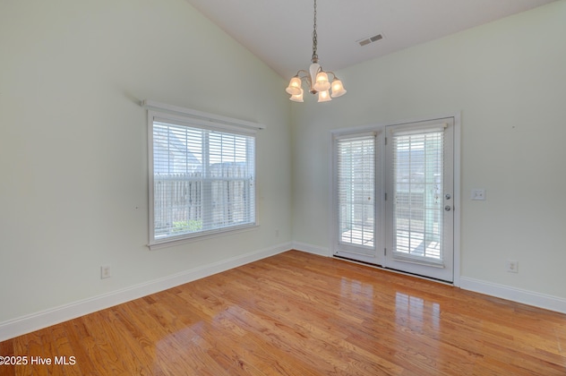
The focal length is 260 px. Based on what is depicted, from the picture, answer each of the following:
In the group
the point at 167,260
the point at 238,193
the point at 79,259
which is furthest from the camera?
the point at 238,193

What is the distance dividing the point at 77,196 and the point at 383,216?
358 cm

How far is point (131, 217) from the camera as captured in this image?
2.81m

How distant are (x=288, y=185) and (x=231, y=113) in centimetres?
165

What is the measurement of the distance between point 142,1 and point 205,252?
3018 mm

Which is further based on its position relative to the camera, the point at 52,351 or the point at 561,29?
the point at 561,29

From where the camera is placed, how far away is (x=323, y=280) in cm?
332

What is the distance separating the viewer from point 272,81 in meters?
4.37

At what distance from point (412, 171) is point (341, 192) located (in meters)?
1.09

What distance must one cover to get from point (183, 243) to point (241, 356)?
1.73 m

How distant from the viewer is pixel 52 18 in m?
2.32

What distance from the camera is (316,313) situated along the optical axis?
251 centimetres

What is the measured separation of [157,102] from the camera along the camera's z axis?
9.52ft

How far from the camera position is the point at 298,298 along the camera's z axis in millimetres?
2833

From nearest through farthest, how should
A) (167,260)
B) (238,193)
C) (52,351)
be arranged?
(52,351)
(167,260)
(238,193)

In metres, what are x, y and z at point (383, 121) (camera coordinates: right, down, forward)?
(1.40, -0.93, 3.64)

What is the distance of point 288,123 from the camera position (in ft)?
15.4

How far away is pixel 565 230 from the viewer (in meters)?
2.52

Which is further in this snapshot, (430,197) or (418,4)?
(430,197)

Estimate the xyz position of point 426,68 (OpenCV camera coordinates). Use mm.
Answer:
(1792, -1491, 3265)

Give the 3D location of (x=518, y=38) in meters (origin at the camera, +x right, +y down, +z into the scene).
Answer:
(2.41, -1.53, 2.69)

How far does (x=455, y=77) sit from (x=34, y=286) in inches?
187
